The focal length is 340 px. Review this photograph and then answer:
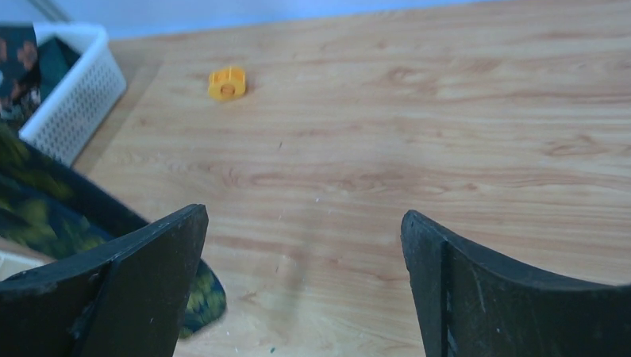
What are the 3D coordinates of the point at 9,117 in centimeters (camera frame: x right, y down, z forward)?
(-54.0, -10.7, 59.1)

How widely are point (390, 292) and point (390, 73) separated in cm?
31.9

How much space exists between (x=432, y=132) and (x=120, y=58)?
69.0cm

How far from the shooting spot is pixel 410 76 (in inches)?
19.69

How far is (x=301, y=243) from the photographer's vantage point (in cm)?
42.2

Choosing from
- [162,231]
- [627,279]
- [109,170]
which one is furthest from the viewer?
[109,170]

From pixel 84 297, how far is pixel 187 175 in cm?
47.6

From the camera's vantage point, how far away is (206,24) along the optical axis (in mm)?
710

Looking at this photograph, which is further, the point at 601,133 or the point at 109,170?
the point at 109,170

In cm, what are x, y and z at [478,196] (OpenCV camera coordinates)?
(18.7, 2.0, 39.1)

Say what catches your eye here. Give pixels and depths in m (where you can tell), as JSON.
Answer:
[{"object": "hanging tie", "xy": [28, 213]}, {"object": "basket", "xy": [77, 102], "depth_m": 0.575}]

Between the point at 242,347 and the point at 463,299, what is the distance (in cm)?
35.5

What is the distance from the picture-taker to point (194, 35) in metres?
0.71

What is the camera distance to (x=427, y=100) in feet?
1.55

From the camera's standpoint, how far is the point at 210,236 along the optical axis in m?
0.46

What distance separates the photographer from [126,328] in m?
0.09

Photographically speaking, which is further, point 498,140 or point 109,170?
point 109,170

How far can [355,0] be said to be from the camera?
23.06 inches
